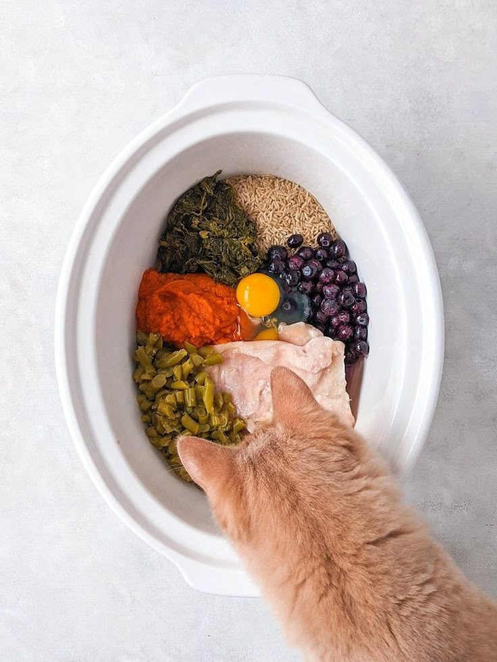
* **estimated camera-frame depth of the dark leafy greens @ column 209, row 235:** 66 centimeters
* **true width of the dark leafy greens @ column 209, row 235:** 8 centimeters
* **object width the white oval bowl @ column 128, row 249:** 27 centimeters
